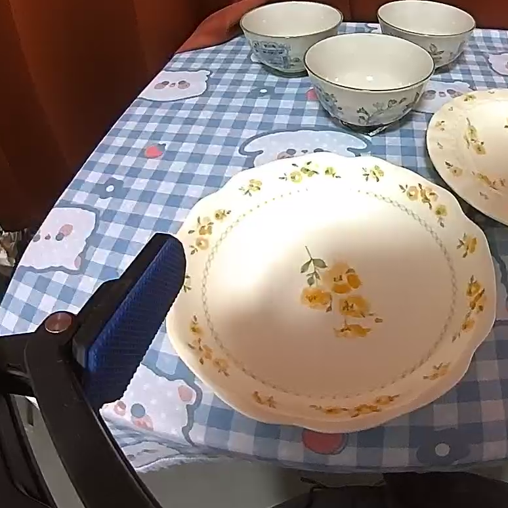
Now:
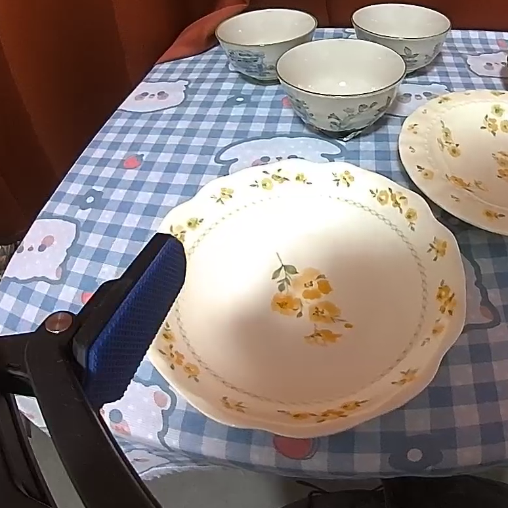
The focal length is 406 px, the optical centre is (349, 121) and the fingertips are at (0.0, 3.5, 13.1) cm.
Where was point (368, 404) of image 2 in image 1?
[400, 399]
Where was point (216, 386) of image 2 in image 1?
[247, 381]
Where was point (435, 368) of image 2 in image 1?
[467, 363]
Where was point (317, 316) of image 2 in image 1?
[347, 310]
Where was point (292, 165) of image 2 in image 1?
[321, 159]
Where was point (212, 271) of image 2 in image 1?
[240, 264]
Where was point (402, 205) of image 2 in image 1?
[432, 201]
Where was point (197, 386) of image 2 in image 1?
[227, 381]
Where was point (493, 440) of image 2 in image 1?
out of view
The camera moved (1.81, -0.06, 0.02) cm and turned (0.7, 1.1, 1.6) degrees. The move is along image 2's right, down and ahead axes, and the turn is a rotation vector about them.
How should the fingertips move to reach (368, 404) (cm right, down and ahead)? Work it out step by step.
In image 1: (400, 399)
Lens distortion: too large to triangulate
Depth ≈ 17.1 cm
Right of the camera ≈ 1.0 cm
Down from the camera ≈ 14.6 cm
Offset = (right, down, depth) - fingertips = (1.0, 14.6, 17.1) - (0.0, 3.5, 13.1) = (1.0, 11.1, 4.0) cm
Would closing now pinch that exact spot? no
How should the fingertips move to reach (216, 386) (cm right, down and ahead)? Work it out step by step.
In image 1: (247, 381)
Lens distortion: too large to triangulate
Depth ≈ 18.2 cm
Right of the camera ≈ -7.4 cm
Down from the camera ≈ 14.9 cm
Offset = (right, down, depth) - fingertips = (-7.4, 14.9, 18.2) - (0.0, 3.5, 13.1) = (-7.4, 11.4, 5.1) cm
Would closing now pinch that exact spot? no
